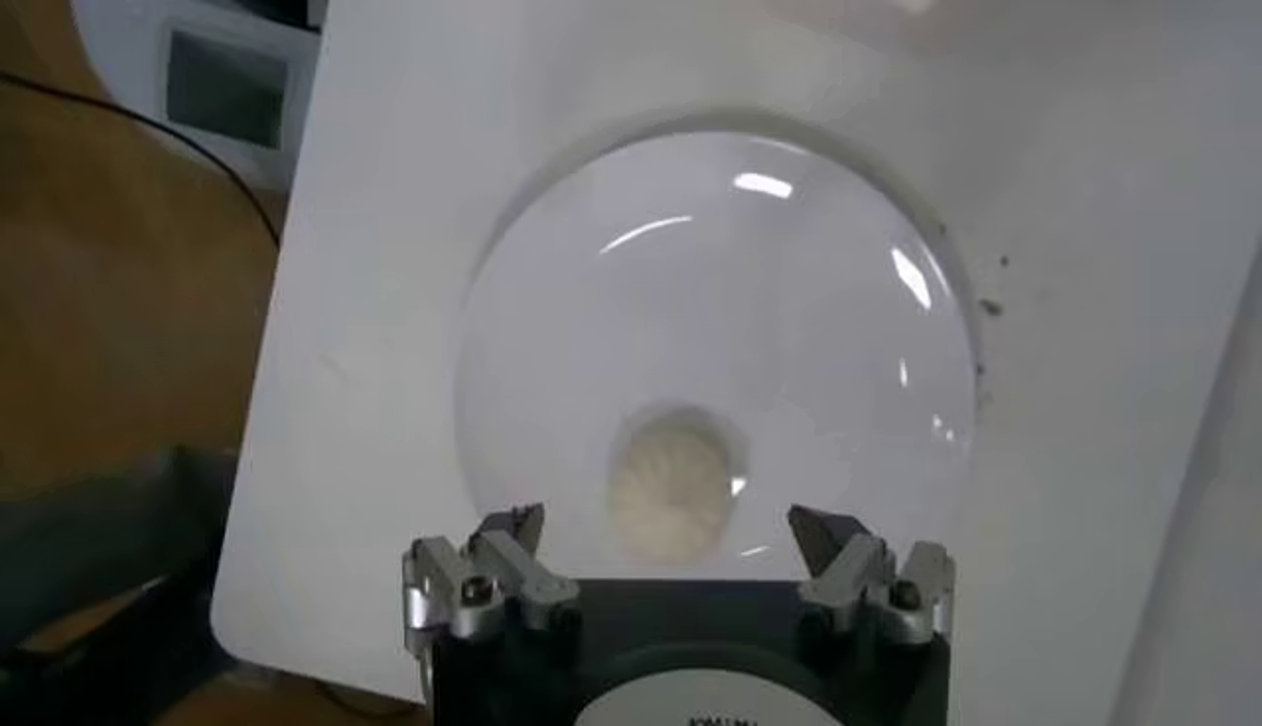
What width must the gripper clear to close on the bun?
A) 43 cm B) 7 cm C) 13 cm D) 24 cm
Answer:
B
